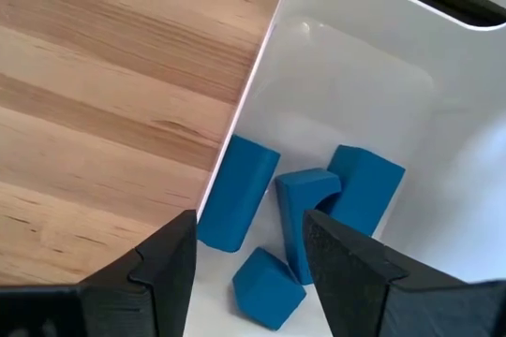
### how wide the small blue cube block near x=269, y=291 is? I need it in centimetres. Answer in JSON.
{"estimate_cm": 4.0}

